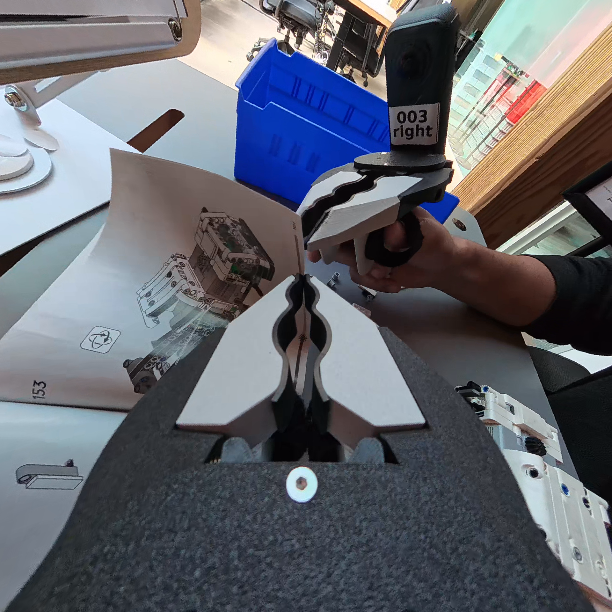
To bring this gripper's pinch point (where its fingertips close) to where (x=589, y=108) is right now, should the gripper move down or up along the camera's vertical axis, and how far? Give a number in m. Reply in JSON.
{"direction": "up", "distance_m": 0.388}

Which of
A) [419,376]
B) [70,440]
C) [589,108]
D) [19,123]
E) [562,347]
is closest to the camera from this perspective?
[419,376]

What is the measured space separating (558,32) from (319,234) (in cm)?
454.0

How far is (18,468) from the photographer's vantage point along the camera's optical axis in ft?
0.410

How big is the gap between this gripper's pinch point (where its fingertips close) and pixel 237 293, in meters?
0.064

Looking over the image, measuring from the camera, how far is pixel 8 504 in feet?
0.398

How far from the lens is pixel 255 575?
0.039m

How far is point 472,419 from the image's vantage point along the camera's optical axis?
66mm

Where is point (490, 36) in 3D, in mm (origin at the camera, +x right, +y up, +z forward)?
(2475, 3611, 3441)

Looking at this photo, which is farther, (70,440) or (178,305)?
(178,305)

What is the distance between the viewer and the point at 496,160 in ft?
2.291

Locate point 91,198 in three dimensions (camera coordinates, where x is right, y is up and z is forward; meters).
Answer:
(-0.199, 0.099, 0.237)

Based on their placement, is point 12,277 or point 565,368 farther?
point 565,368

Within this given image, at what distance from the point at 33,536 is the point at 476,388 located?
30.2cm

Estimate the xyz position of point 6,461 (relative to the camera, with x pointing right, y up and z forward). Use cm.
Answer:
(-14.5, -7.5, 12.4)

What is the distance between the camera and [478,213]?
724mm

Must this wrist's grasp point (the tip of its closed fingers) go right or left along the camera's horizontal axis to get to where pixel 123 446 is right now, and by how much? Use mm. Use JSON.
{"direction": "left", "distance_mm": 42}

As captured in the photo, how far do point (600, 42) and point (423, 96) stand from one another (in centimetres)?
74.9

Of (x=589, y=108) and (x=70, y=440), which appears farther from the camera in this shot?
(x=589, y=108)

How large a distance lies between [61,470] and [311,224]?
18.9 cm

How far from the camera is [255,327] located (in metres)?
0.097

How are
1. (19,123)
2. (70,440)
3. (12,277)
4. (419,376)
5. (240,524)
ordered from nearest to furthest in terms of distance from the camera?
(240,524), (419,376), (70,440), (12,277), (19,123)

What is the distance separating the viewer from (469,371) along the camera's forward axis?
12.39 inches

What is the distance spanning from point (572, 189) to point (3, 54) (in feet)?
2.651

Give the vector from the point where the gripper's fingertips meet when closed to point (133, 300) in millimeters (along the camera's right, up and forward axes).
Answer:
(-132, -10, 44)

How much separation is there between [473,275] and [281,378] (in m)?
0.299

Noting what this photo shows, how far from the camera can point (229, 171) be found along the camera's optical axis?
339 millimetres
